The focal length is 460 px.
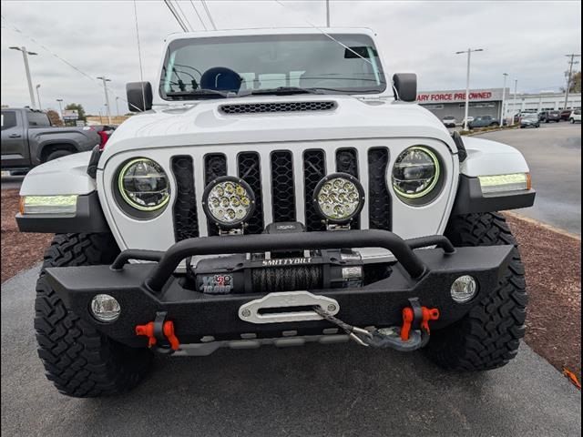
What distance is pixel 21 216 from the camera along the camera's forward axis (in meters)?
2.17

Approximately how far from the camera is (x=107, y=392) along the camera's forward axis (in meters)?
2.43

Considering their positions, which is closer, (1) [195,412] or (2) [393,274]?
(2) [393,274]

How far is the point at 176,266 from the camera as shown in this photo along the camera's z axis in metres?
1.80

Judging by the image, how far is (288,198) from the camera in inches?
84.0

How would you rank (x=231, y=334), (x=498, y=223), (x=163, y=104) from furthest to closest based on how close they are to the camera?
(x=163, y=104) → (x=498, y=223) → (x=231, y=334)

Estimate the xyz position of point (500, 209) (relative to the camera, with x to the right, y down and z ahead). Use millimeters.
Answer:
(1018, -42, 2248)

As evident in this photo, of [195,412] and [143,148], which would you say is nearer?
[143,148]

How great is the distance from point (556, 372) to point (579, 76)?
84.4m

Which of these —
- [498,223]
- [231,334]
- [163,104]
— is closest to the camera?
[231,334]

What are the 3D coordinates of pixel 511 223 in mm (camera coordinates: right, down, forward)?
(2943, 67, 6176)

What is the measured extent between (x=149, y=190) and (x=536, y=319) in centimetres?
289

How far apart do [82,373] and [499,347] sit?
2.13 meters

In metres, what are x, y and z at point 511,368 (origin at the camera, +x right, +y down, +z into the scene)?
(1.34, 0.91, 2.81)

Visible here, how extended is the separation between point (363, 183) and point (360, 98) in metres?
1.27

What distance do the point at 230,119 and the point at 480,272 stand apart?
4.40 feet

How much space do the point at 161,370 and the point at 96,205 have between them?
1.28 m

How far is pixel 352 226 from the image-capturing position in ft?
7.02

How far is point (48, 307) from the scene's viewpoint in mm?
2254

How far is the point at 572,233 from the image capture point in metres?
5.73

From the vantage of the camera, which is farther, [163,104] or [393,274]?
[163,104]

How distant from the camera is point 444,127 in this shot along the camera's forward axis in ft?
7.29

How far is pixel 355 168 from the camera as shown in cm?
211
